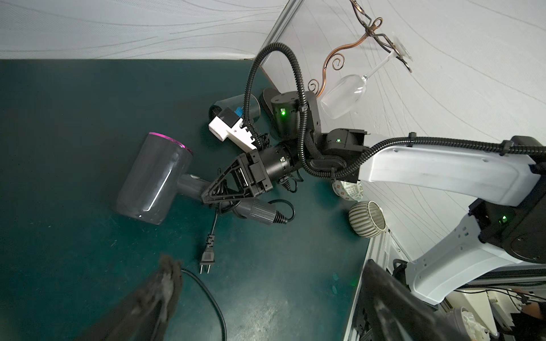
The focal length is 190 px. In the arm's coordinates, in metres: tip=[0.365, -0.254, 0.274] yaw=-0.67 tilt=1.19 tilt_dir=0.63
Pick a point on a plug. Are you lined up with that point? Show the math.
Plug: at (207, 257)
Where the gripper would land if it went straight down: (166, 301)
Error right in the image ≈ 0.043 m
Error up in the image ≈ 0.057 m
Image right, in the arm's axes = (cos(yaw), sin(yaw)) = (cos(-0.67), sin(-0.67)) = (0.784, -0.621)
Image up, in the arm's axes = (-sin(yaw), cos(yaw)) = (0.621, 0.784)
Move = error right × image right + error up × image up = 0.043 × (0.784, -0.621) + 0.057 × (0.621, 0.784) = (0.069, 0.018) m
Goal = tip + move = (0.365, -0.254) + (0.069, 0.018) = (0.434, -0.236) m
Distance to move = √(0.069² + 0.018²) = 0.071 m
Lined up (within 0.02 m)? 0.071 ≥ 0.02, so no
